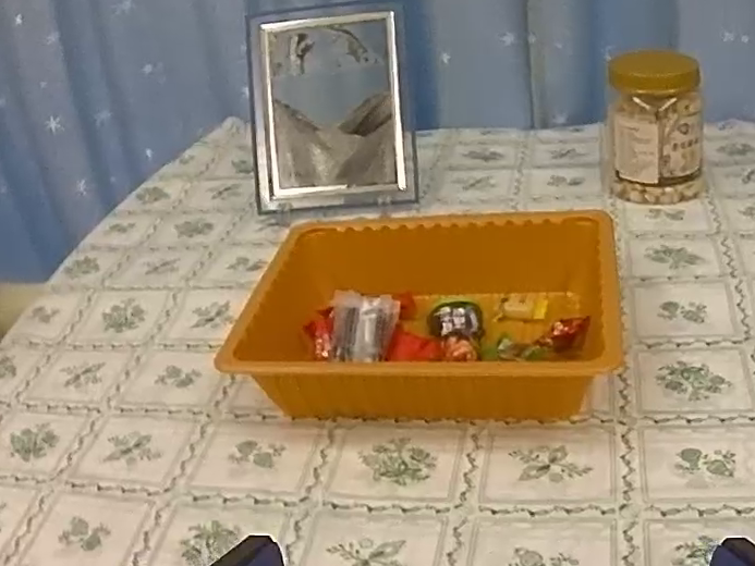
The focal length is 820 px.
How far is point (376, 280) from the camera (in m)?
0.698
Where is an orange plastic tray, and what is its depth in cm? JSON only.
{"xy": [526, 253], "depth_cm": 67.5}
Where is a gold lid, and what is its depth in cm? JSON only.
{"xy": [641, 71], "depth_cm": 76.8}
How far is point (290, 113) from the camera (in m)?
0.815
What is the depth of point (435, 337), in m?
0.615
